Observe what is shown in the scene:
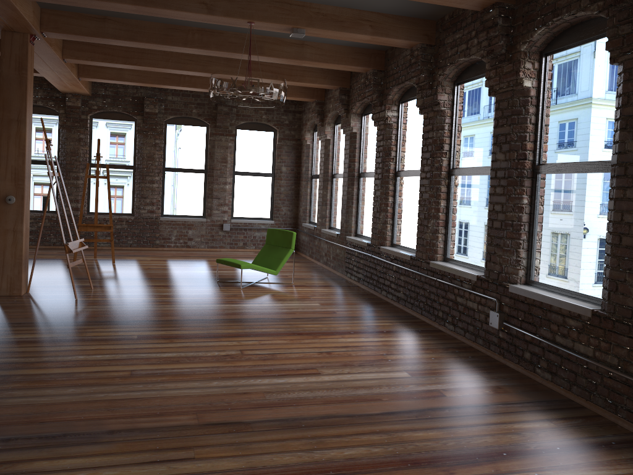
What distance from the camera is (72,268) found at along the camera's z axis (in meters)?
8.69

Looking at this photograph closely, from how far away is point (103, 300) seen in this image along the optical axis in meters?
6.45

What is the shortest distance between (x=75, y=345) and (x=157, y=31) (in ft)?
13.0

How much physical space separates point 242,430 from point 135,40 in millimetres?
5160

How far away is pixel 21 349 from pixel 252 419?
2.34 metres

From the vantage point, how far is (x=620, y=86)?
3695 millimetres

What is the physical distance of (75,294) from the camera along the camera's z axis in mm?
6451

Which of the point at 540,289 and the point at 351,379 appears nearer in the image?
the point at 351,379

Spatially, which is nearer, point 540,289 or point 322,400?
point 322,400

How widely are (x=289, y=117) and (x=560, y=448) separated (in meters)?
9.80

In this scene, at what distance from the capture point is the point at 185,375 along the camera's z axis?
13.4 ft

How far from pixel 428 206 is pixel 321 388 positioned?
2972 mm

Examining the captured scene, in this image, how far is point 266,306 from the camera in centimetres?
658

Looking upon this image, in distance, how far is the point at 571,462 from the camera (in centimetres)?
302

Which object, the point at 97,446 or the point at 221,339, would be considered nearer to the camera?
the point at 97,446

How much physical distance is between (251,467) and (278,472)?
14 centimetres

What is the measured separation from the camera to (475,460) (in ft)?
9.80

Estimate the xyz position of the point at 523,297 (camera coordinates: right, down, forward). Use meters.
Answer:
(1.73, 0.72, 4.58)

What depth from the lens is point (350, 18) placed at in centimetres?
589

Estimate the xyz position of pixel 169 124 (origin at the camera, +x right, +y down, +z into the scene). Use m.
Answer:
(-3.13, -1.88, 11.66)

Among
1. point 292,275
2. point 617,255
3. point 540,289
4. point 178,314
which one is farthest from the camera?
point 292,275

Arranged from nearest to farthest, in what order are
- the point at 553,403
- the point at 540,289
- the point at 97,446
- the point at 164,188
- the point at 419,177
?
the point at 97,446
the point at 553,403
the point at 540,289
the point at 419,177
the point at 164,188

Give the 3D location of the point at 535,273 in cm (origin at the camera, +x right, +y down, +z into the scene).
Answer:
(188, 52, 470)
